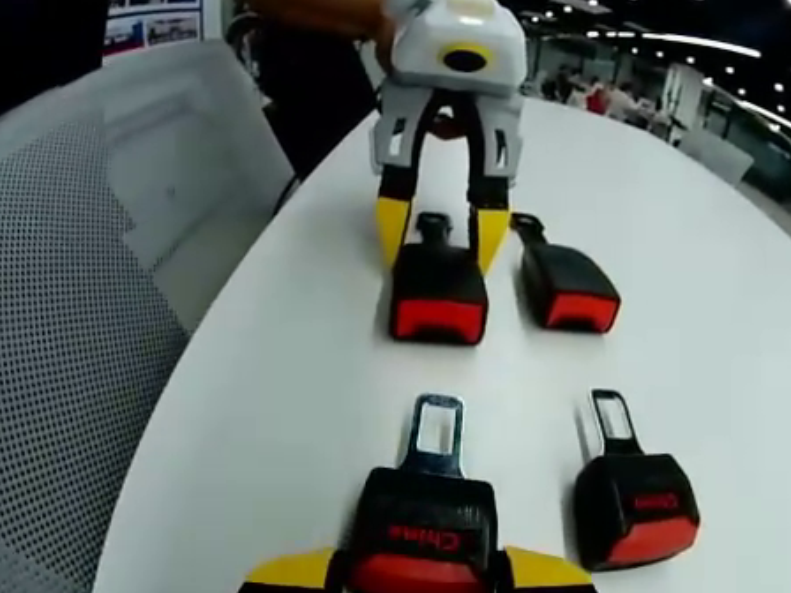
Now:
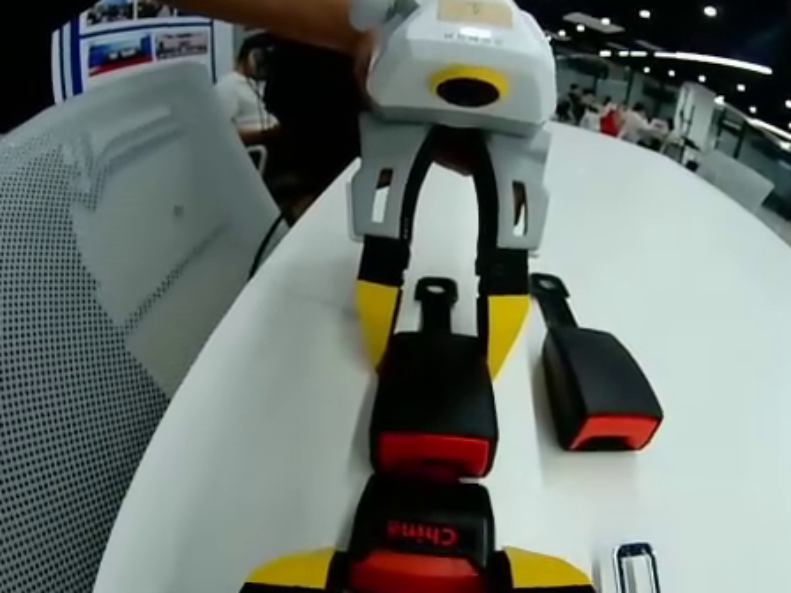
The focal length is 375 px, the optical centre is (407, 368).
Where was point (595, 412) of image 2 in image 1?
[563, 289]
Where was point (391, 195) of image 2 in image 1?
[404, 136]
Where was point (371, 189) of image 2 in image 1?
[389, 133]
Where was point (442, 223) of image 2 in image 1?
[437, 178]
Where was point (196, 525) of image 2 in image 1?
[238, 390]
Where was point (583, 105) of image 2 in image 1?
[570, 84]
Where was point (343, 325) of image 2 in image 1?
[358, 247]
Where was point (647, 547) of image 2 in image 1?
[617, 395]
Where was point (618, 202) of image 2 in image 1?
[595, 166]
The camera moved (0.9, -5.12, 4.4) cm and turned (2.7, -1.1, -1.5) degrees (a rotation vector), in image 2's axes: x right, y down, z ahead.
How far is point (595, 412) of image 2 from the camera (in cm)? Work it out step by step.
Match in image 1: (563, 289)
Lens distortion: too large to triangulate
Depth ≈ 15.1 cm
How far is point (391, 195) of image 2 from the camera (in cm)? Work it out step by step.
Match in image 1: (404, 136)
Lens distortion: too large to triangulate
Depth ≈ 16.7 cm
